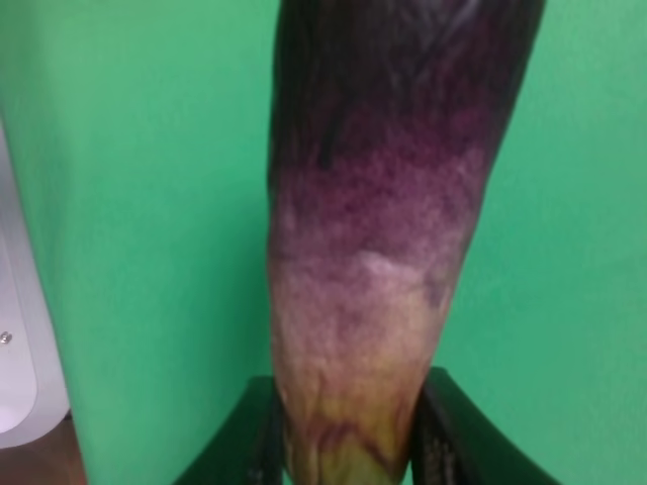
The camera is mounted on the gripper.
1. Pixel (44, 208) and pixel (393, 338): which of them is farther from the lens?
Pixel (44, 208).
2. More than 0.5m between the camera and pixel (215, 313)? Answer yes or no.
No.
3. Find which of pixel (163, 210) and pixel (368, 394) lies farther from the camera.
Pixel (163, 210).
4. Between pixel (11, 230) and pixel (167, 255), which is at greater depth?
Pixel (11, 230).
